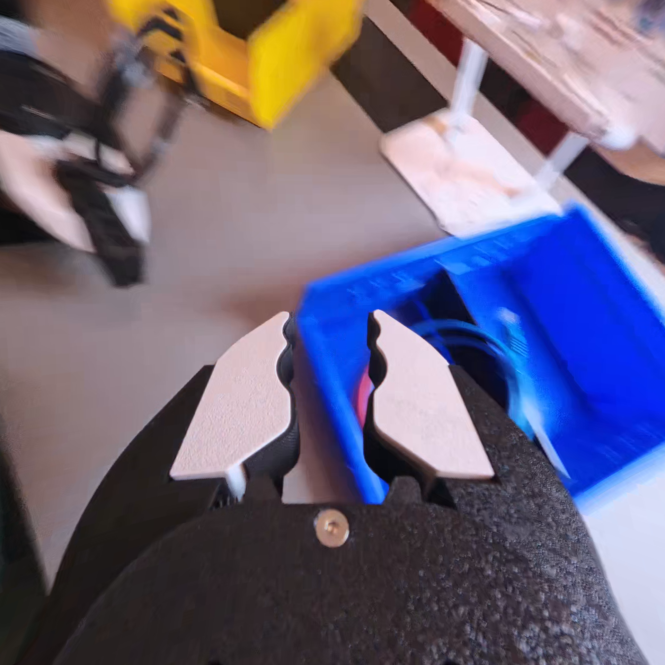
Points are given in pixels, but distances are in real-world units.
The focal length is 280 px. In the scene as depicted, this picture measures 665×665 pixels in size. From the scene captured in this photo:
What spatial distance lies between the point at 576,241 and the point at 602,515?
0.909 feet

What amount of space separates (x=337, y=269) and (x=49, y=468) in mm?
348

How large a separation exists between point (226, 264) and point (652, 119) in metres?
0.39

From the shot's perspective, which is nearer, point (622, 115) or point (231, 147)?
point (622, 115)

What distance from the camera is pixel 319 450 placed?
0.920ft

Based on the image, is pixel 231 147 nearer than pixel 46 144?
No

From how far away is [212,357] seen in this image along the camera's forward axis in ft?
0.98

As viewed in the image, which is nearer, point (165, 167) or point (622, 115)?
point (622, 115)

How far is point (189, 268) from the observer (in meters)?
0.33

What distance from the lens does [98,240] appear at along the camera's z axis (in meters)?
0.20

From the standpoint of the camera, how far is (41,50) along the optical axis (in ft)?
1.34

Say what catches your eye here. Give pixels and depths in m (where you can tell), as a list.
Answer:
- blue cord [468, 334]
- white stand [460, 173]: 0.388 m
- red cord [363, 392]
- switch [108, 230]: 0.203 m
- blue bin [539, 287]: 0.327 m

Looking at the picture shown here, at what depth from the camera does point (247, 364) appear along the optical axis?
9.4 cm

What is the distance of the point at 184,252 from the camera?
0.33m

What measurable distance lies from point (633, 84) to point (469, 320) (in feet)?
0.67

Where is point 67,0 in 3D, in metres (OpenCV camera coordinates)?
(-0.419, -0.524, 0.440)

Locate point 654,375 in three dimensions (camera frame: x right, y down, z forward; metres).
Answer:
(0.292, 0.039, 0.253)

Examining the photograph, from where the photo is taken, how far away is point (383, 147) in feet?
1.32
